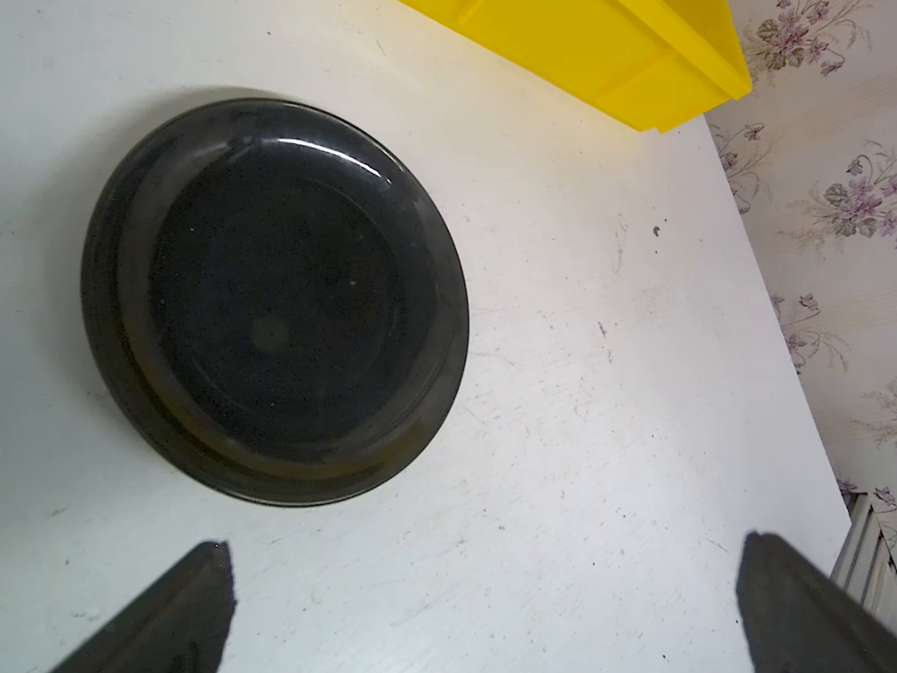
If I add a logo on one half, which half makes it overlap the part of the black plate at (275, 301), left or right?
Left.

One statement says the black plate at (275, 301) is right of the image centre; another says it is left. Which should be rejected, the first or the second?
The first.

